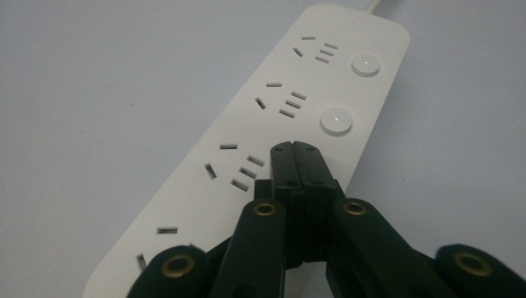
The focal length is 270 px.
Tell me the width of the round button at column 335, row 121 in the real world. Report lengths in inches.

roughly 0.6in

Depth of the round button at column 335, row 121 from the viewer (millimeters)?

roughly 123mm

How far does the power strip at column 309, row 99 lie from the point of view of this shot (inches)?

roughly 5.3in

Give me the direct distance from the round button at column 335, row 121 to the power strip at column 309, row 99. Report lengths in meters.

roughly 0.018m

